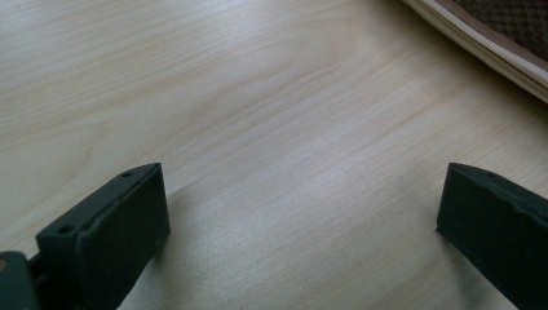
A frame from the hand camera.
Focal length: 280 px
Who's farther from the camera here, point (204, 293) or point (56, 111)? Reply in plain English.
Out of point (204, 293) and point (56, 111), the one further from the camera is point (56, 111).

Camera distance of point (465, 280)? Report lengths in centimetres. Reply in plain English.
The distance between the camera and point (465, 280) comes out to 8.7 cm.

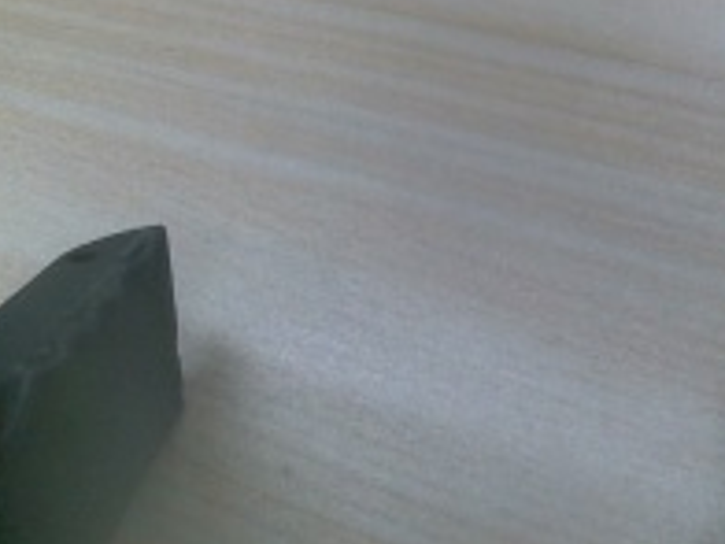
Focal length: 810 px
Who's farther from the camera here, point (282, 105) or point (120, 309)? Reply in plain English.
Out of point (282, 105) and point (120, 309), the one further from the camera is point (282, 105).

Camera distance of point (634, 90)? Report lengths in centimetres. Reply in plain English.
The distance between the camera and point (634, 90) comes out to 12.0 cm.

